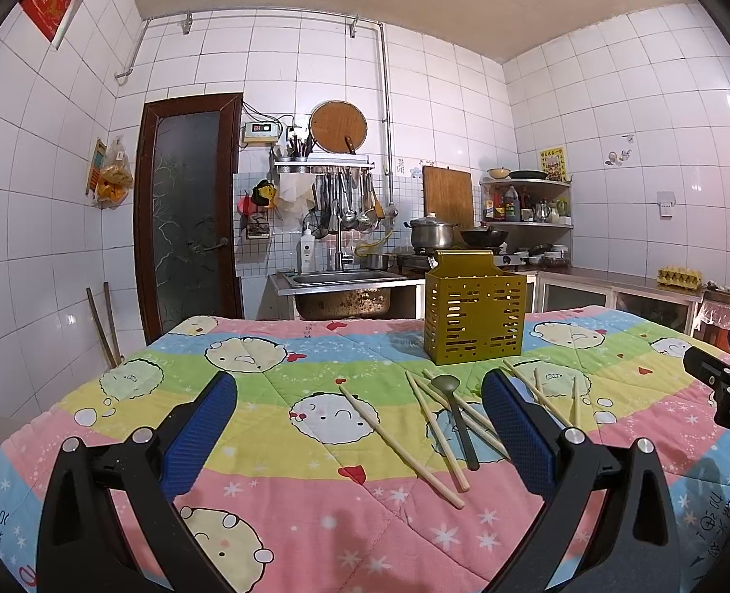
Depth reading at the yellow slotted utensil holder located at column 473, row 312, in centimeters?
41.8 centimeters.
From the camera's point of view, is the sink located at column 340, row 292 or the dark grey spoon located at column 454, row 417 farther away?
The more distant is the sink.
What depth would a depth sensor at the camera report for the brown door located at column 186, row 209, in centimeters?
The brown door located at column 186, row 209 sits about 143.1 centimeters away.
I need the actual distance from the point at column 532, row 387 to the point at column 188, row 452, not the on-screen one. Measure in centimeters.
approx 36.7 centimeters
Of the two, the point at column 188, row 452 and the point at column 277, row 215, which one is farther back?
That would be the point at column 277, row 215.
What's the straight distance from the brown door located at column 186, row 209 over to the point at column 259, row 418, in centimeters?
Roughly 159.0 centimeters in a straight line.
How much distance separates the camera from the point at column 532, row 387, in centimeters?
Maybe 31.7 centimeters.
